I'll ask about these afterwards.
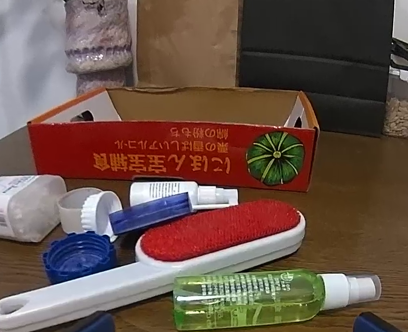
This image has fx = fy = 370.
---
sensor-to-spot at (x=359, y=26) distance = 536 mm.
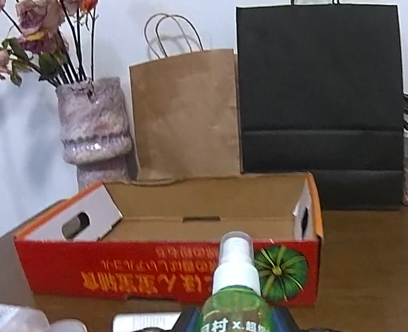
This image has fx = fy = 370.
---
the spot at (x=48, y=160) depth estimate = 807 mm.
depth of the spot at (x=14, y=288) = 399 mm.
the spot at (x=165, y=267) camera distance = 326 mm.
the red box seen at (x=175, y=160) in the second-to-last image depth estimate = 384 mm.
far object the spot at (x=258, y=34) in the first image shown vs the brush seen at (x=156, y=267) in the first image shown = The spot at (x=258, y=34) in the first image shown.
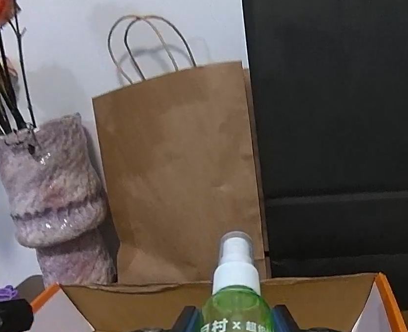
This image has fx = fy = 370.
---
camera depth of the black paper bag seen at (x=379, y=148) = 302 mm.
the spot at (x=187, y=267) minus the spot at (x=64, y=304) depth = 61 mm.
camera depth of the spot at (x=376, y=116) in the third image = 299 mm.
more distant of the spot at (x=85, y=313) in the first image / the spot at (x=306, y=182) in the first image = The spot at (x=306, y=182) in the first image.
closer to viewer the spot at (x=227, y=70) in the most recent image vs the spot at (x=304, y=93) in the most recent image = The spot at (x=304, y=93) in the most recent image.
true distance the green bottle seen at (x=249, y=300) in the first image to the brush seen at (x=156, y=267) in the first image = 64 mm.
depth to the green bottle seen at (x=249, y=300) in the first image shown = 189 mm.
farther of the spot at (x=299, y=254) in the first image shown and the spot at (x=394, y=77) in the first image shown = The spot at (x=394, y=77) in the first image shown.
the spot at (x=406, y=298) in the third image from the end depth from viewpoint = 217 mm.
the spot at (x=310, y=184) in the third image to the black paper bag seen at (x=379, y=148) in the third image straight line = 73 mm.
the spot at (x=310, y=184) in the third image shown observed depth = 326 mm.
